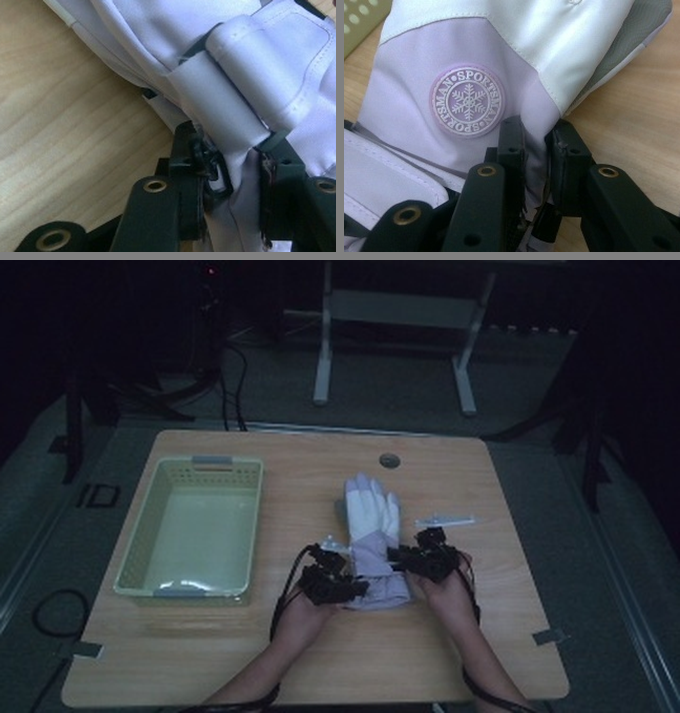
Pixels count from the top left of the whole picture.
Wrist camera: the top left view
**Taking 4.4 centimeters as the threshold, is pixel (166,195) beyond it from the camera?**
yep

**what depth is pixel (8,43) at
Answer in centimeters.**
13.2 centimeters

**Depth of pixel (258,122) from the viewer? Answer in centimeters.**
8.0 centimeters

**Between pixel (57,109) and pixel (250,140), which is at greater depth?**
pixel (57,109)

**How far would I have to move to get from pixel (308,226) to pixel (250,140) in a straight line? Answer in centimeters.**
2.8 centimeters

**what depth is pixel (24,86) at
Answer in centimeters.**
12.5 centimeters

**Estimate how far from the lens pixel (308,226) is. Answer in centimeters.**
6.6 centimeters

